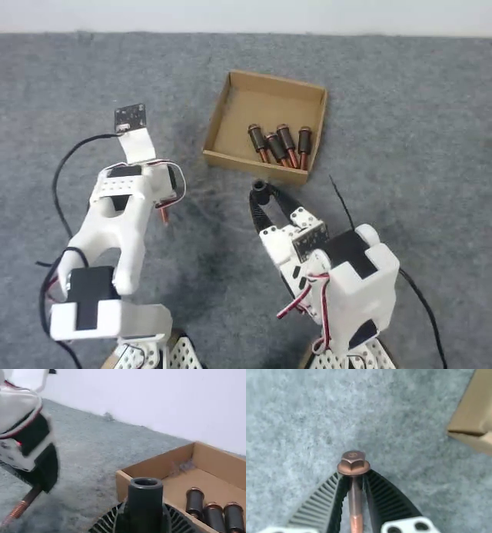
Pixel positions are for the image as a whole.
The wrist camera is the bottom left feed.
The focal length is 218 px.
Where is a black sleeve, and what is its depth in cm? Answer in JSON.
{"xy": [144, 506], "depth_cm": 11.3}
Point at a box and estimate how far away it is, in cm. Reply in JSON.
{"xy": [153, 467], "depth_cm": 31.1}
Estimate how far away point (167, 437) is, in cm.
50.1
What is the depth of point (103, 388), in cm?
56.2
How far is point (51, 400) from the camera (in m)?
0.676
